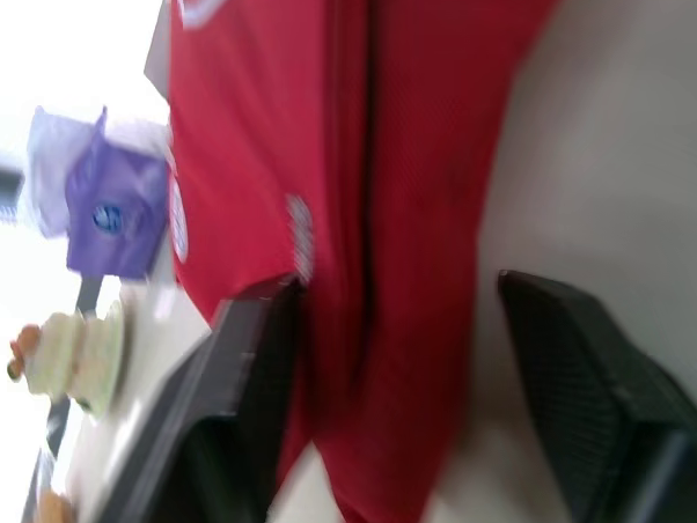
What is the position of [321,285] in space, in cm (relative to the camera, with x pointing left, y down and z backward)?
(0.5, 0.4, -8.7)

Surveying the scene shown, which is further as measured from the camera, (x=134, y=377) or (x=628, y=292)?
(x=134, y=377)

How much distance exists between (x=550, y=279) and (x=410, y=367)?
33mm

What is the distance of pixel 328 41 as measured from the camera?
77 mm

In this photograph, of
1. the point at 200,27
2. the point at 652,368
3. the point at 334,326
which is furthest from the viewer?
the point at 200,27

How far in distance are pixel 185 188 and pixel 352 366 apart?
11.9cm

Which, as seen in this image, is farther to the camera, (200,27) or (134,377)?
(134,377)

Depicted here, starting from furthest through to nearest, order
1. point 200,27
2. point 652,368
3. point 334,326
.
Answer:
1. point 200,27
2. point 334,326
3. point 652,368

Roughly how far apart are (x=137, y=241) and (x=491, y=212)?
34.4 centimetres

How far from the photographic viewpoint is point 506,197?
0.092 metres

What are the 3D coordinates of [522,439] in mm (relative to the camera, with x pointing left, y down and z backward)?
(-33, 33, -84)

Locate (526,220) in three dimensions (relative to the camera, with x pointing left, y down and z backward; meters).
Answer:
(-0.035, -0.008, -0.089)

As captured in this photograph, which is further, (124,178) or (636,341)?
(124,178)

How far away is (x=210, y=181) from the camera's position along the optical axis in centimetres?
15.9

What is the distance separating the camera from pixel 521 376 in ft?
0.282

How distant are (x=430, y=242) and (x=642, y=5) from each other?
0.193 ft

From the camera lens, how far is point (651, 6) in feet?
0.267

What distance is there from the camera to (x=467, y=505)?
0.289 ft

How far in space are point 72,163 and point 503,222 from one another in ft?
1.170

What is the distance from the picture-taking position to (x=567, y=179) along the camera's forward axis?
0.087 meters

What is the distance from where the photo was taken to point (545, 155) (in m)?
0.090

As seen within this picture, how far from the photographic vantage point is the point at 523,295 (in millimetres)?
85

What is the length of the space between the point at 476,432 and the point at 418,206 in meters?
0.046
